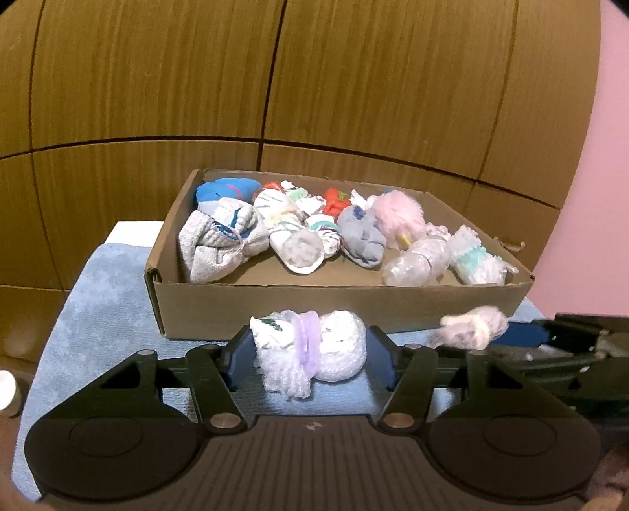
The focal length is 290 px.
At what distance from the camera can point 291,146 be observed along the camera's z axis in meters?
0.333

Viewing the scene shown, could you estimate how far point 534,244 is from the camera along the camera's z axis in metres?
0.509

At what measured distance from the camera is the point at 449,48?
266 millimetres

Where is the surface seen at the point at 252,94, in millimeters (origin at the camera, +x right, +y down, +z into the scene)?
(-63, -200, 285)

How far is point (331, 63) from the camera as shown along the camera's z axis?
27.4 centimetres

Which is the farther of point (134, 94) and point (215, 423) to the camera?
point (134, 94)

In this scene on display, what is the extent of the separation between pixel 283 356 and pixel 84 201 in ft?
1.213

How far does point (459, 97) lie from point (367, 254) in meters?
0.276

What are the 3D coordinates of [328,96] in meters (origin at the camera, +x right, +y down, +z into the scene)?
(0.024, -0.204, 0.300)

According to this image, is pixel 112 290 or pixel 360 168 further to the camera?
pixel 360 168

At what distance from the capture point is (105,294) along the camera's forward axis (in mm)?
201

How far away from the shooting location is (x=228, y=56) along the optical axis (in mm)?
251

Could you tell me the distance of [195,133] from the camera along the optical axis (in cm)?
29.9

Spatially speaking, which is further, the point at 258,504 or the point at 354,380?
the point at 354,380

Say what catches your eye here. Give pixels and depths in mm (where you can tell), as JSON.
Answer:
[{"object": "cardboard box", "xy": [220, 311], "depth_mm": 171}, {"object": "blue towel", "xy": [106, 307], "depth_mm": 191}, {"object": "pink wall", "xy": [590, 197]}, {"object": "purple band", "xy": [307, 343]}]

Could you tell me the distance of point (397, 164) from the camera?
0.365 metres

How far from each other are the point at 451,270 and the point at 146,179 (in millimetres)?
379

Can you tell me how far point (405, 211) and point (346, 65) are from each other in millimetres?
187
